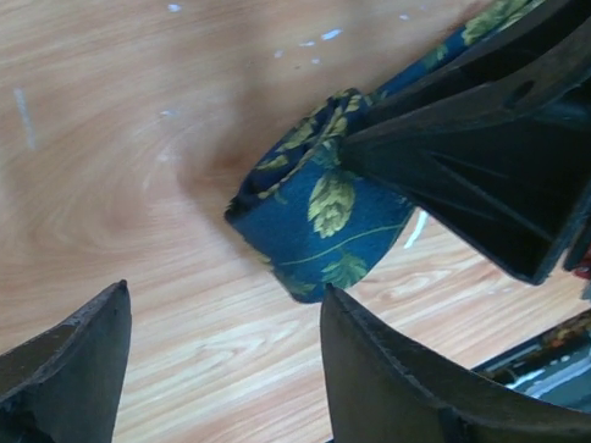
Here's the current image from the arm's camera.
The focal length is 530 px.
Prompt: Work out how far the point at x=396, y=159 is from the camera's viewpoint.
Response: 18.3 centimetres

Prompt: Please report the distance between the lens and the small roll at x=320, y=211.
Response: 19.8 centimetres

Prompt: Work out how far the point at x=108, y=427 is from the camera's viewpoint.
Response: 11.2 centimetres

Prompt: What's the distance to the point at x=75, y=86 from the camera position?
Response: 19.1 centimetres

